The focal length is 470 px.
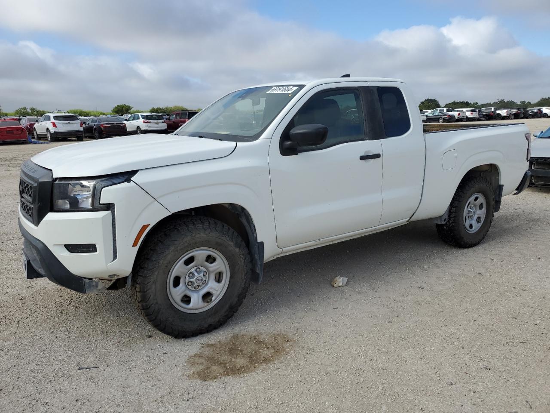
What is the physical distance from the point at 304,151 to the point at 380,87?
126 cm

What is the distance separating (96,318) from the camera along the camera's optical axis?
3840mm

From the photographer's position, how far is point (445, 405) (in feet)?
8.82

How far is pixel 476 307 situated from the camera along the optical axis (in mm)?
3939

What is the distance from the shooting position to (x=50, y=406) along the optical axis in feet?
9.01

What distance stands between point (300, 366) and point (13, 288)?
2.98 metres

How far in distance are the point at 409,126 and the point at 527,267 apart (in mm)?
1922

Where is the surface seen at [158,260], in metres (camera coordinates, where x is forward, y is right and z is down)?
(3.23, -0.79, 0.37)

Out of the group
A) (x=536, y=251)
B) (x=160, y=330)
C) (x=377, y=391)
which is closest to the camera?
(x=377, y=391)

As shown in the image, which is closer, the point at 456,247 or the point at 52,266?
the point at 52,266

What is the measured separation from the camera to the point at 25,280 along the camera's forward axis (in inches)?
185

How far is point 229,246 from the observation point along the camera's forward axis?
3496 mm

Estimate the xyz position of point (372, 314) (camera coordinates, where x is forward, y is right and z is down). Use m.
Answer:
(3.86, 0.80, 0.88)

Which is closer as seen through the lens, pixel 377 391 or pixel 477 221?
pixel 377 391

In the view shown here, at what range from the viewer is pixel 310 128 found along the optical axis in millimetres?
3578

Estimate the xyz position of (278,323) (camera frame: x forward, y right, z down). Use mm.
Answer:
(3744, 25, 921)

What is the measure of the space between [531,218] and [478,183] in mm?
2312

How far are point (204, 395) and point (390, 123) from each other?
9.72ft

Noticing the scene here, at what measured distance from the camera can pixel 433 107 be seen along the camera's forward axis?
66.4m

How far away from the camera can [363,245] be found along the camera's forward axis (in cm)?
571

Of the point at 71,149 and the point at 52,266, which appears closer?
the point at 52,266

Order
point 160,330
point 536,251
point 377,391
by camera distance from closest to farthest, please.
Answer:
point 377,391 → point 160,330 → point 536,251

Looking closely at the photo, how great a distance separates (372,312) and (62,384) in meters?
2.33
